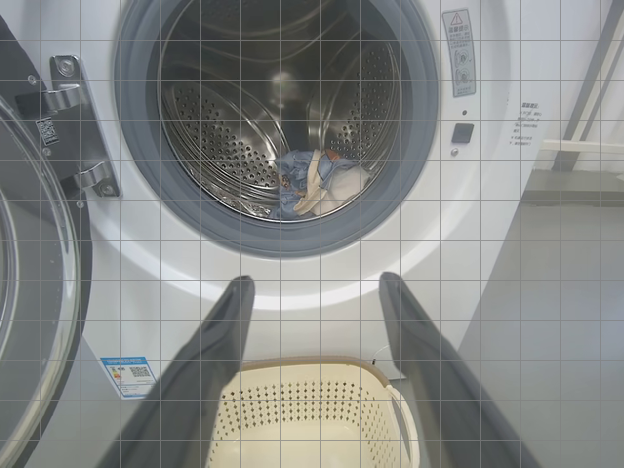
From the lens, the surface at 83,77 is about 268 mm away.
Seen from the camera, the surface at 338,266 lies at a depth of 429 mm.
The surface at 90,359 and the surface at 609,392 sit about 970 mm from each other.
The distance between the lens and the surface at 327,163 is 457 mm.
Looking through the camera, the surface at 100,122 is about 294 mm away.
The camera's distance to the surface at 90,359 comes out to 611 mm.
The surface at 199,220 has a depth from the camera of 369 mm.
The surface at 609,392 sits 545 mm from the camera.
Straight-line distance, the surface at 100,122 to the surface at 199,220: 133 mm.
